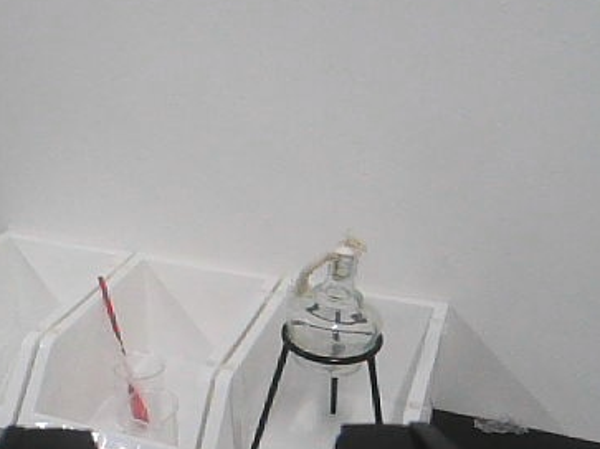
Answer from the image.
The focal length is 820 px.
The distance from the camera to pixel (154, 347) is 83.9 cm.
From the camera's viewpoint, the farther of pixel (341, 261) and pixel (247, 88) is pixel (247, 88).
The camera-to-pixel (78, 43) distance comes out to 76.5 cm.
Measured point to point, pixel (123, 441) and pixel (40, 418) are 7.8 cm apart.
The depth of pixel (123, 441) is 62.2 cm.
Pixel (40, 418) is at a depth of 64.5 cm.
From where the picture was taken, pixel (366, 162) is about 73.4 cm away.
